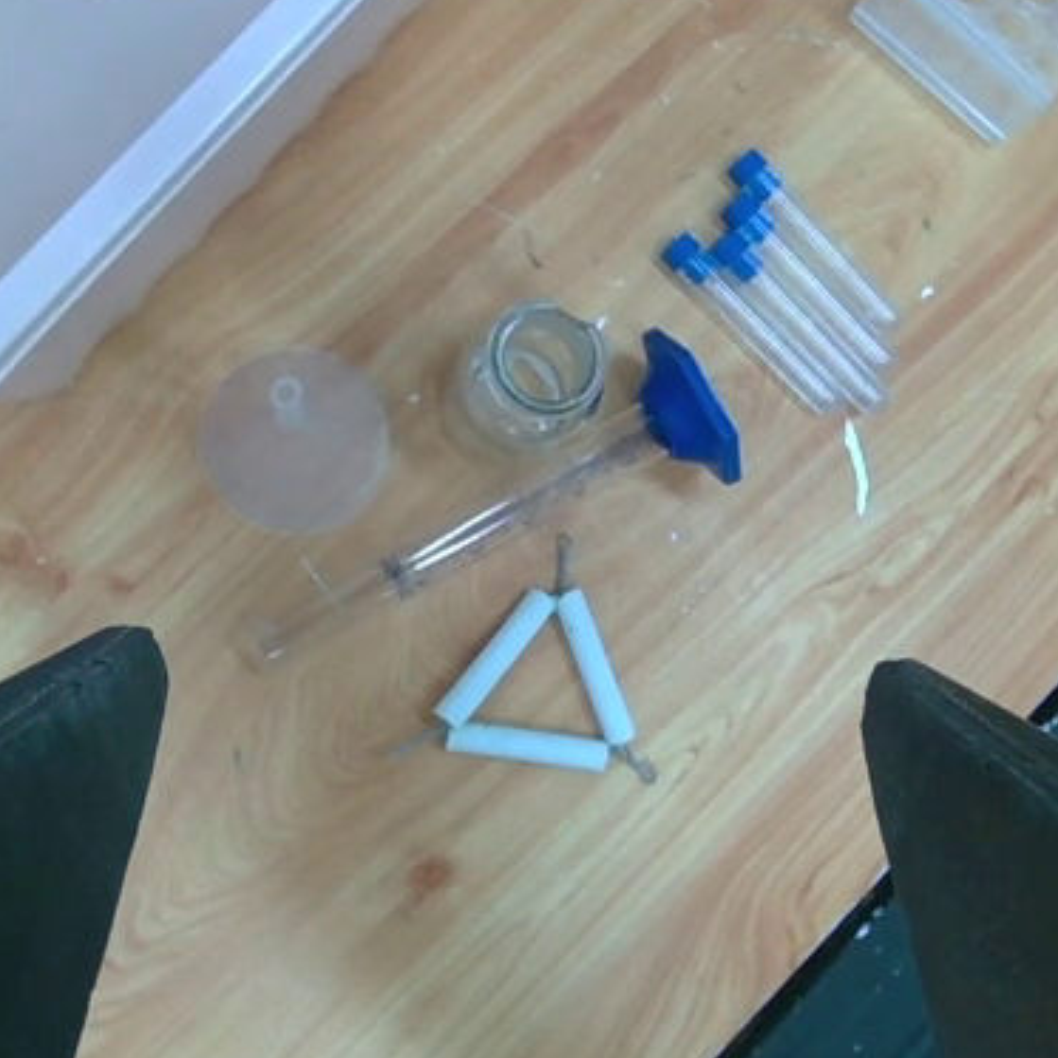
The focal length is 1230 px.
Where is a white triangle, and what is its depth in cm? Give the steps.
Location: (529, 747)
Endpoints: (439, 724), (609, 659)
Apparent size = sqrt((609 - 439)^2 + (724 - 659)^2) = 182 px
True size ≈ 6.1 cm
Depth = focal length * true size / apparent size = 1230 * 6.1 / 182 = 41.2 cm
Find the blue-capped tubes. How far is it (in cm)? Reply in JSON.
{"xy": [778, 290], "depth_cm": 44.3}
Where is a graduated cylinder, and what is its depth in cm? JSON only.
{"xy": [480, 534], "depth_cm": 42.1}
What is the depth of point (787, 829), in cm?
43.1
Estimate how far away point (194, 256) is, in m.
0.415
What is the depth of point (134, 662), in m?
0.142
